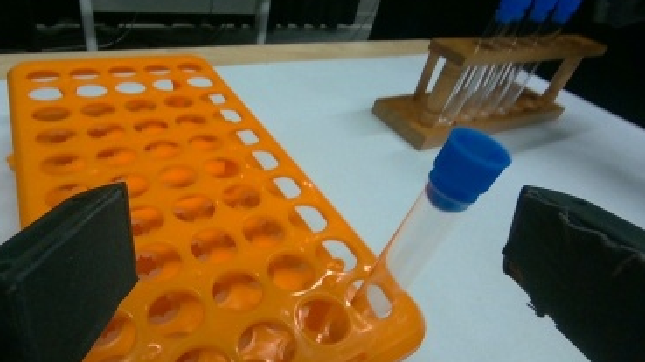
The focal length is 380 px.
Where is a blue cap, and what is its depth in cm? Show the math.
Pixel: (472, 161)
Opposite edges: (440, 152), (486, 190)
Size in the image = √((486 - 440)² + (190 - 152)²) = 60 px
Actual size ≈ 1.5 cm
Depth = focal length · actual size / size in the image = 380 · 1.5 / 60 = 9.5 cm
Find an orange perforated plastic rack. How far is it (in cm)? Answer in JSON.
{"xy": [238, 320], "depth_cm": 12.7}
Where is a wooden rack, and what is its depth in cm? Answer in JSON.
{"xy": [408, 112], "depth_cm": 34.8}
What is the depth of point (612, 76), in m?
0.854
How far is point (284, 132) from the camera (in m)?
0.315
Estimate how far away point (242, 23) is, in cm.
222.1
